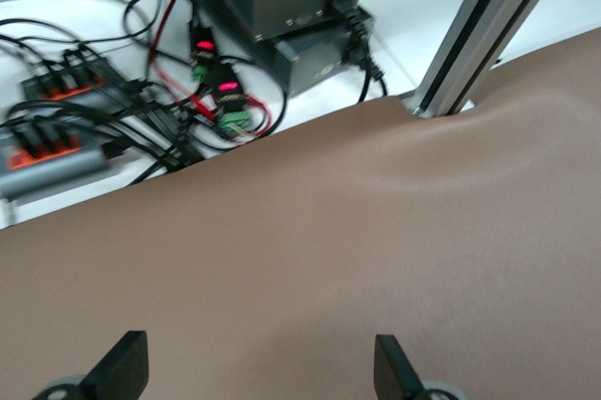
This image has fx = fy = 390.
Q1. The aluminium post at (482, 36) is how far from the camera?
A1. 12.6 inches

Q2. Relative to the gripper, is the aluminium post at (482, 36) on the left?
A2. nope

